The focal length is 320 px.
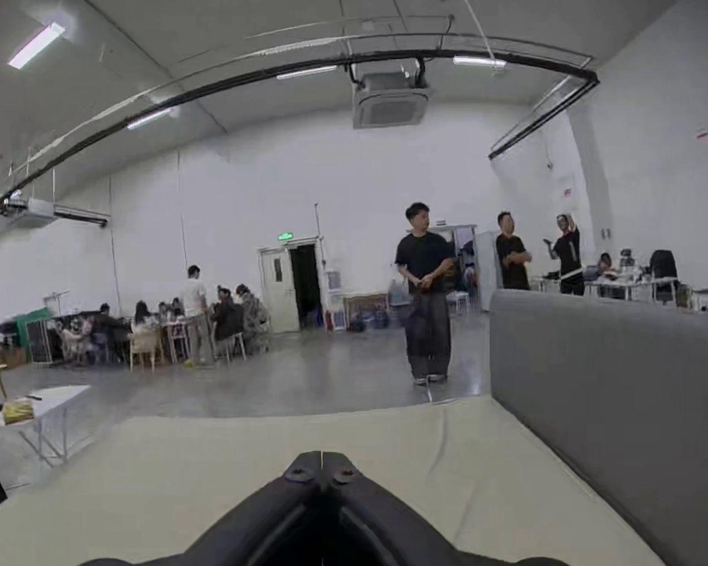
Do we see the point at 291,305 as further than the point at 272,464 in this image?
Yes

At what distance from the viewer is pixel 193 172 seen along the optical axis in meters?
7.128

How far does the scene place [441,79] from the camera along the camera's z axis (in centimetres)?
609.8

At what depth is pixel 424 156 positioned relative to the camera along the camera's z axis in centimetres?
718.8

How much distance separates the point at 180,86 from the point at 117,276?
547.6 centimetres

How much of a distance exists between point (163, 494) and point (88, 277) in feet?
31.303

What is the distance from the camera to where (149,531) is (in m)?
0.566

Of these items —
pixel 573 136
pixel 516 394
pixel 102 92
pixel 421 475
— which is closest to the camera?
pixel 421 475

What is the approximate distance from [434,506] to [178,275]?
7972 millimetres

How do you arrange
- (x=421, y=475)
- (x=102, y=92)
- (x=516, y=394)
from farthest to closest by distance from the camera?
(x=102, y=92) → (x=516, y=394) → (x=421, y=475)

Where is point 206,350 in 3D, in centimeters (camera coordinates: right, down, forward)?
(-239.7, 108.2, 469.5)

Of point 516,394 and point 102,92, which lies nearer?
point 516,394

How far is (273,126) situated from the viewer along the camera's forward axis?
7131 mm

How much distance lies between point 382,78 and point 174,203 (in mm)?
6140

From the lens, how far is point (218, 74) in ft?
14.831

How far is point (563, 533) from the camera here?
1.571 ft

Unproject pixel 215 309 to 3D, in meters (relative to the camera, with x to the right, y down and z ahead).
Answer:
(-2.302, 0.408, 4.925)

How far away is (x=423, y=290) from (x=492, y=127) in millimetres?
6533

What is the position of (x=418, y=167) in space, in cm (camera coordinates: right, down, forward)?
(156.7, -274.8, 719.7)

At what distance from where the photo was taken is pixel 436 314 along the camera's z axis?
9.672ft

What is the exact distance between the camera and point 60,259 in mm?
7018

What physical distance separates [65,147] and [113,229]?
2942 millimetres

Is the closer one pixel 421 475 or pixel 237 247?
pixel 421 475
